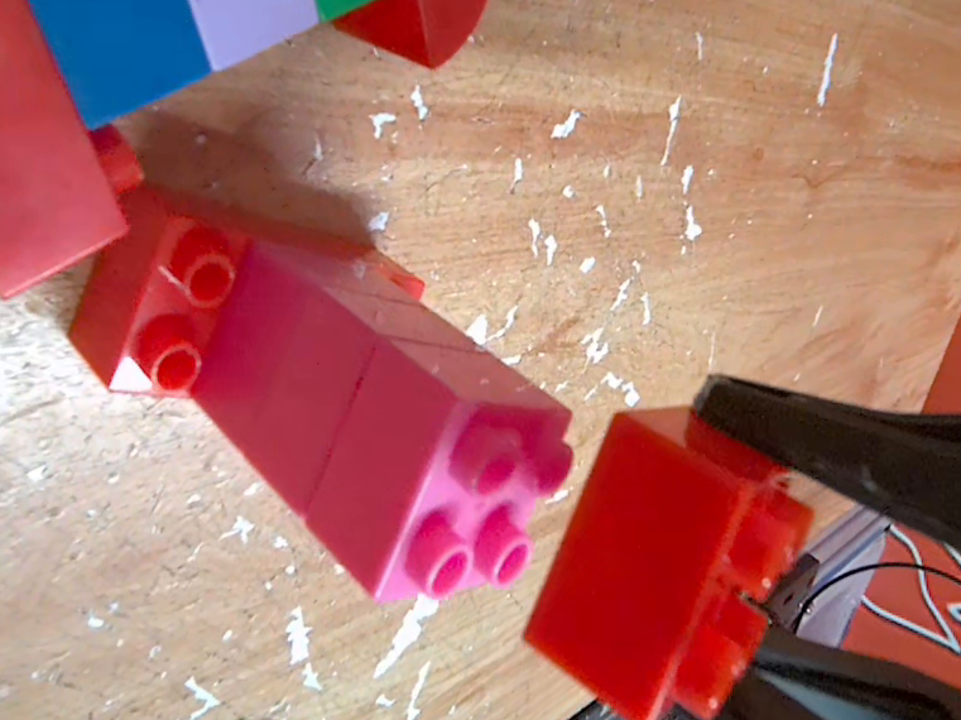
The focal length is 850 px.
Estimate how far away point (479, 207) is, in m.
0.22
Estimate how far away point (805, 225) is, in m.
0.37
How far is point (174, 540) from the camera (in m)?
0.19
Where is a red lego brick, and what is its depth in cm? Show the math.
Position in the image: (685, 536)
Endpoints: (568, 529), (760, 612)
Apparent size = sqrt((760 - 568)^2 + (612 - 529)^2) = 209 px
Physical size: about 2.7 cm
Distance from the camera = focal length * physical size / apparent size = 850 * 2.7 / 209 = 11.0 cm
